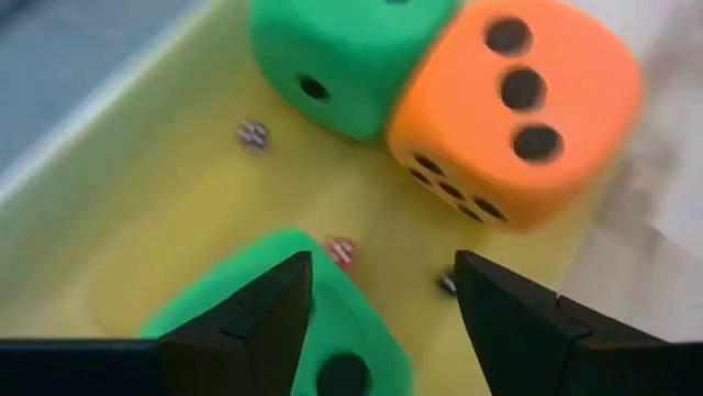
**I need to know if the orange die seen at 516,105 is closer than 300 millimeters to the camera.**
yes

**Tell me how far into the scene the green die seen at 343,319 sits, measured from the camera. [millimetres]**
about 117 millimeters

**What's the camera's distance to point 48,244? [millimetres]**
about 187 millimeters

